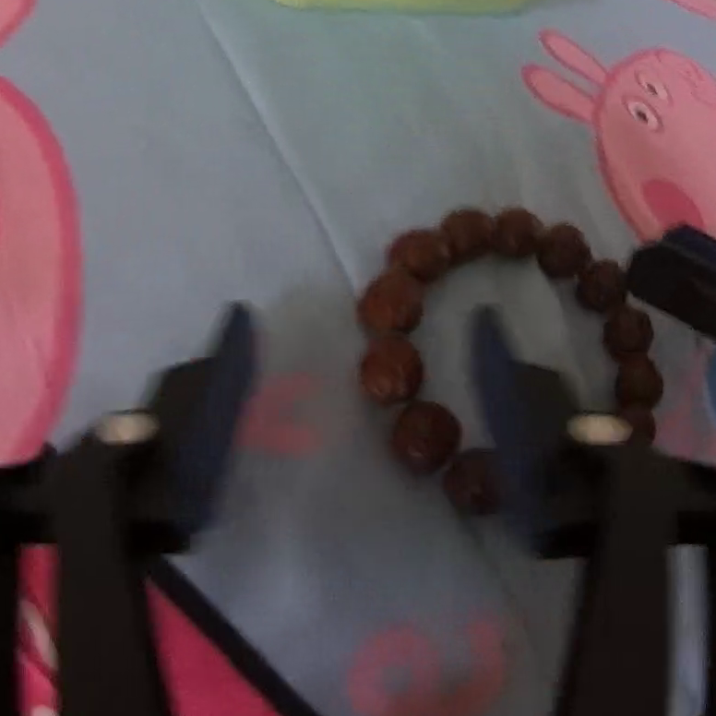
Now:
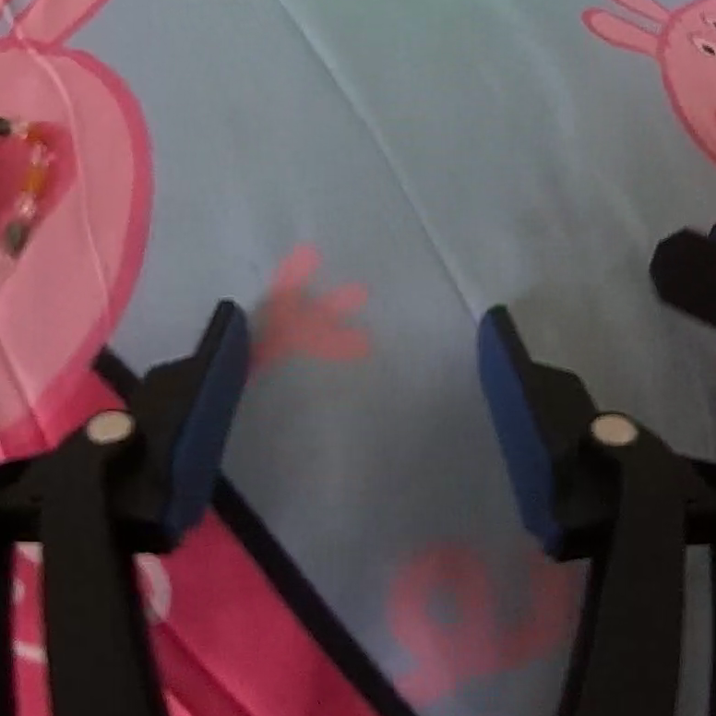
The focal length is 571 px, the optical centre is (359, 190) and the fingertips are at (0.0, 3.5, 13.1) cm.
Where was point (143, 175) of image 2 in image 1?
[71, 239]
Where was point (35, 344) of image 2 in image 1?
out of view
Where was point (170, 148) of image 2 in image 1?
[98, 206]
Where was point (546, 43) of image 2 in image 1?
[478, 105]
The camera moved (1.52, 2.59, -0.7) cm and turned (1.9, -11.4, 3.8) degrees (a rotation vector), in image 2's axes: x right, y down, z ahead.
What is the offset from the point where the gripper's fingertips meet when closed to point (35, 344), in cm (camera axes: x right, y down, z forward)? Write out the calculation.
In image 1: out of view, so can't triangulate
Estimated depth ≈ 11.4 cm
Right of the camera ≈ -7.6 cm
Down from the camera ≈ 3.6 cm
From the fingertips = (right, down, depth) - fingertips = (-7.6, 3.6, 11.4) - (0.0, 3.5, 13.1) = (-7.6, 0.1, -1.7) cm
Between the fingers? no
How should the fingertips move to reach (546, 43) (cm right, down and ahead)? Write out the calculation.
In image 1: (478, 105)
Lens distortion: too large to triangulate
Estimated depth ≈ 20.8 cm
Right of the camera ≈ 7.3 cm
Down from the camera ≈ -5.7 cm
From the fingertips = (right, down, depth) - fingertips = (7.3, -5.7, 20.8) - (0.0, 3.5, 13.1) = (7.3, -9.2, 7.7) cm
Between the fingers? no
